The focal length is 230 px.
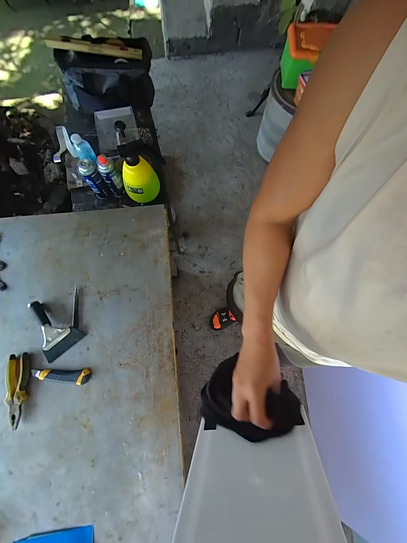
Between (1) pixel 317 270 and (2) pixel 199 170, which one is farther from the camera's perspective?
(2) pixel 199 170

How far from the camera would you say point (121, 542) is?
1.867 ft

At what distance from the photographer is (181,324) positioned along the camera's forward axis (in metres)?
1.429

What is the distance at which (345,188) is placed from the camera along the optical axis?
0.740 ft

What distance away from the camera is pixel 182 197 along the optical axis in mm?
1597

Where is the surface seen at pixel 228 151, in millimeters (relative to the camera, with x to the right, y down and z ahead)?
(195, -928, 1759)

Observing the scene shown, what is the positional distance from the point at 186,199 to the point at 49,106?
139.4 centimetres

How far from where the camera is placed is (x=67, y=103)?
1064mm

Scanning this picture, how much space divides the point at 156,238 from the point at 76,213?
0.291 m

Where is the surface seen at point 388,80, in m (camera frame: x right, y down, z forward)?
(0.132, -0.137, 0.163)

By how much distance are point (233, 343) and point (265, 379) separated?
1062mm

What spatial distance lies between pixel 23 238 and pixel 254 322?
0.786 m

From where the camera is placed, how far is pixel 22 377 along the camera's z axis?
2.094 ft

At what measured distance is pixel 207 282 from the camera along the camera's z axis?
4.898 ft

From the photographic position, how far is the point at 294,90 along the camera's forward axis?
1.256m

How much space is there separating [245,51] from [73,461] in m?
2.845

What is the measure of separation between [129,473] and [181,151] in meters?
1.828

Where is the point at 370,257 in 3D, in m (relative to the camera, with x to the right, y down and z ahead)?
(0.173, -0.015, 0.235)

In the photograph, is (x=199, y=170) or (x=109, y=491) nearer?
(x=109, y=491)

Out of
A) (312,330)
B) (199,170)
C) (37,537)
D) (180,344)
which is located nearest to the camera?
(312,330)

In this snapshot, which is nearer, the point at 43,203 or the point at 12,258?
the point at 12,258

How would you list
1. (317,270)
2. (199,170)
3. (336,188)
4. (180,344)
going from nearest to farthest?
(336,188), (317,270), (180,344), (199,170)

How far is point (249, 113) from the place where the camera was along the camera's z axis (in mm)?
1797
